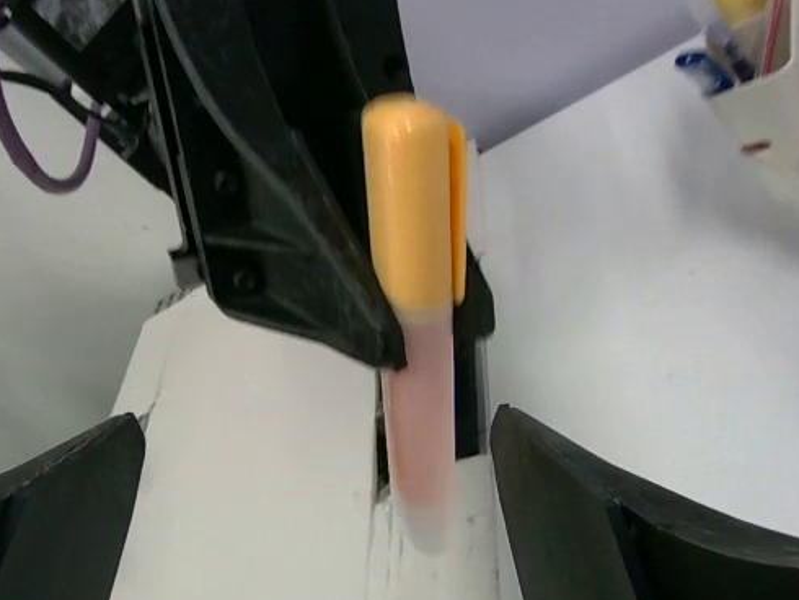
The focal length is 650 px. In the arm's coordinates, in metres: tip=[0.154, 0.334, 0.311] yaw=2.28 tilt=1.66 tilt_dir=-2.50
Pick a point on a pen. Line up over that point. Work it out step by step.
Pen: pixel (413, 145)
Where the gripper would land: (411, 498)
Gap right in the image ≈ 0.050 m
Gap up in the image ≈ 0.020 m
Image right, in the arm's axes = (cos(yaw), sin(yaw)) = (cos(2.28), sin(2.28)) = (-0.651, 0.759)
Image up, in the arm's axes = (-sin(yaw), cos(yaw)) = (-0.759, -0.651)
Move = gap right * image right + gap up * image up = 0.050 * (-0.651, 0.759) + 0.020 * (-0.759, -0.651) = (-0.048, 0.025) m
Target = tip + move = (0.154, 0.334) + (-0.048, 0.025) = (0.106, 0.359) m
Distance to move = sqrt((-0.048)^2 + 0.025^2) = 0.054 m
Lined up before moving (within 0.02 m)? 0.054 >= 0.02, so no
